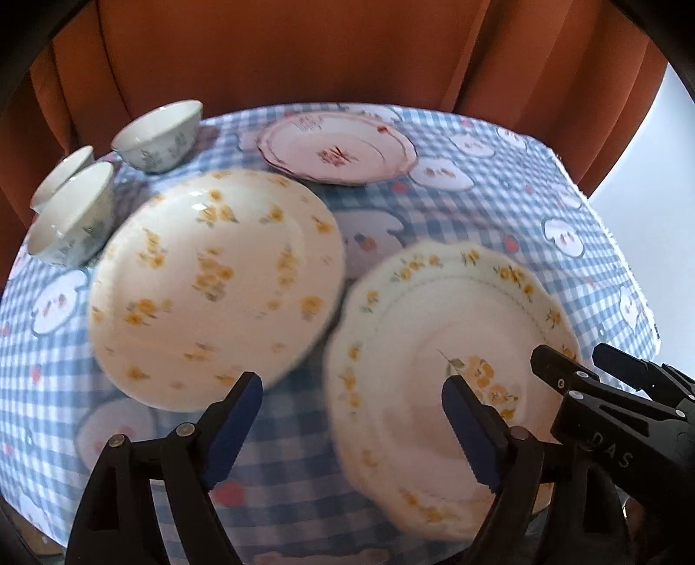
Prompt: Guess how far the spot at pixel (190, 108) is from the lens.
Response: Roughly 23.1 centimetres.

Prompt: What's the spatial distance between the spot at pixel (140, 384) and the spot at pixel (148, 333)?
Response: Just about 4.6 centimetres.

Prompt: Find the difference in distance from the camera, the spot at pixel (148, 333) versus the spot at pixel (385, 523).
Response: The spot at pixel (148, 333) is 2.0 centimetres farther back.

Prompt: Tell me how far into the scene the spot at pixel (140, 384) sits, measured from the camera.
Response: Estimated at 11.5 centimetres.

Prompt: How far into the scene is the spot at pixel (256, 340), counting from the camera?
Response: Maybe 14.6 centimetres.

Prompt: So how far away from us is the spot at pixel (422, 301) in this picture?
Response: 18.9 centimetres from the camera.

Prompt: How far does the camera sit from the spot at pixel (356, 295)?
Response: Approximately 15.7 centimetres.

